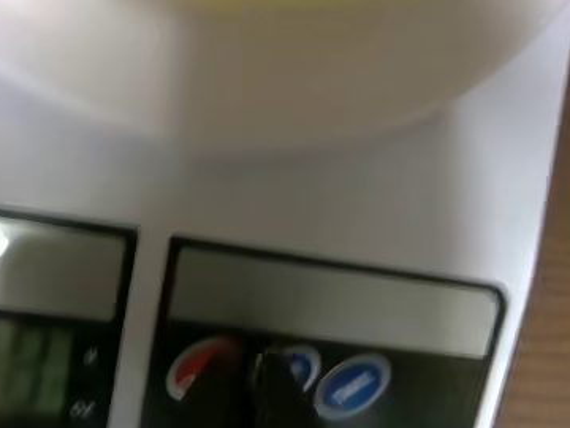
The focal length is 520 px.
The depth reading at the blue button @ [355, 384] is 3.9 inches.
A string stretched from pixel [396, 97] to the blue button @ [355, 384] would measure 2.1 inches.
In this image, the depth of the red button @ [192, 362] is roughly 3.6 inches.
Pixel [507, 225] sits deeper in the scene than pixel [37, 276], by 0.8 inches.
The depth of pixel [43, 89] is 3.0 inches.
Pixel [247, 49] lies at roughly 3.1 inches from the camera.
